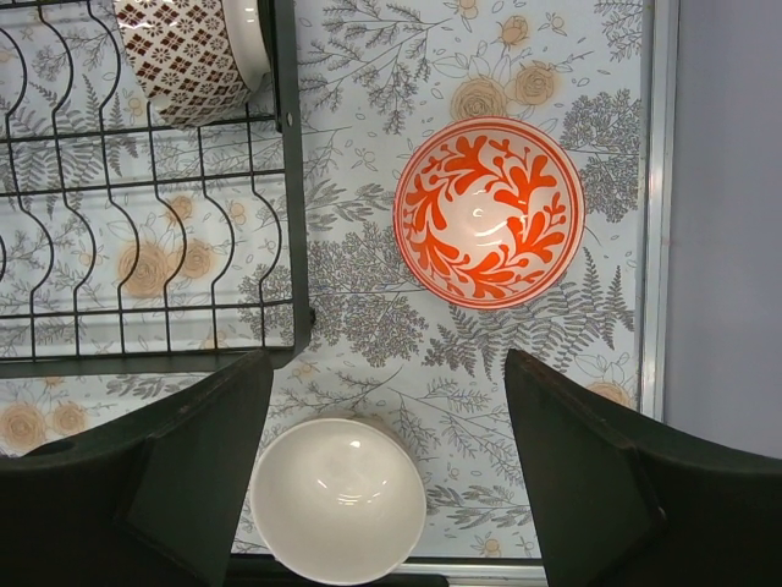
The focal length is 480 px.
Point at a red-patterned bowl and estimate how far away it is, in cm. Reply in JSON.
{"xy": [490, 202], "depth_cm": 33.1}
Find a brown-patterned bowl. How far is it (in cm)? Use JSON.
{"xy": [197, 51], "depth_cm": 24.8}
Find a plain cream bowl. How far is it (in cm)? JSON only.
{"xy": [337, 495], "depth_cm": 36.8}
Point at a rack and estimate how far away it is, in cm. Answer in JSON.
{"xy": [95, 170], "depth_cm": 36.3}
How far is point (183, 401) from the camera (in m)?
0.098
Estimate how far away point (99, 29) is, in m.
0.350
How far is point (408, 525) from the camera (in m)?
0.324
